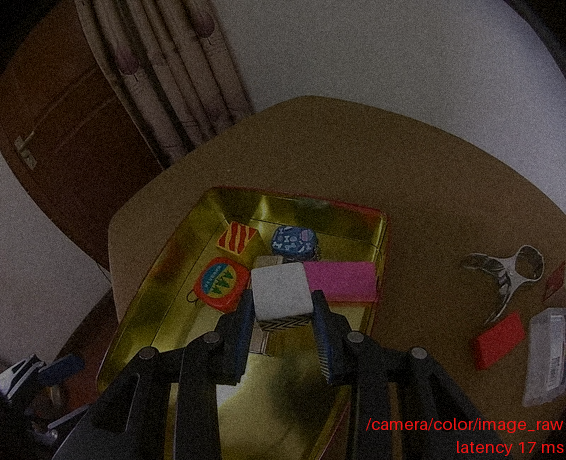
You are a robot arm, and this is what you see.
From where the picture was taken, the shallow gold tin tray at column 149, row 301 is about 17.7 centimetres away.
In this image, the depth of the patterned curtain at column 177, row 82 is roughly 54.5 centimetres.
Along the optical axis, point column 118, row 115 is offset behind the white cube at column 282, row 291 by 39.8 centimetres.
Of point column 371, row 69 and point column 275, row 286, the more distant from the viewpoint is point column 371, row 69.
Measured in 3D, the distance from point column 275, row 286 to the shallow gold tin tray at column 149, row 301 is 14.3 centimetres.
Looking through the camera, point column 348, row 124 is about 33.9 centimetres away.
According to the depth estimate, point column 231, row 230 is 19.8 centimetres from the camera.
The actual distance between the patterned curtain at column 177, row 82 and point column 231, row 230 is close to 71.4 centimetres.
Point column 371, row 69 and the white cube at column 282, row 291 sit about 46.6 centimetres from each other.
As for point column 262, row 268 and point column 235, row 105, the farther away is point column 235, row 105.
